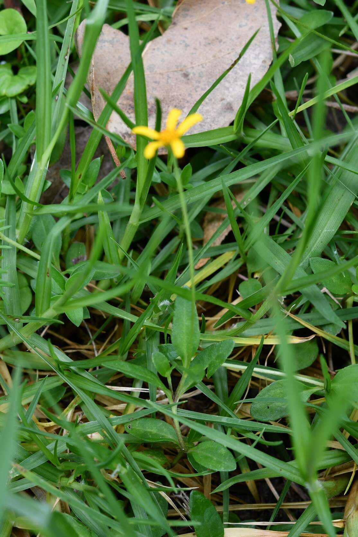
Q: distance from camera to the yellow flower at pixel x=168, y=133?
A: Maybe 14.4 centimetres.
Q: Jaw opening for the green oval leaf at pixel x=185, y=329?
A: Close to 0.7 centimetres.
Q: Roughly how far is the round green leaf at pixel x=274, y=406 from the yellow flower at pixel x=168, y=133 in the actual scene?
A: The distance is about 8.8 centimetres.
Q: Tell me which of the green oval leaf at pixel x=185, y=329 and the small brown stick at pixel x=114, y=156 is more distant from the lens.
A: The small brown stick is farther.
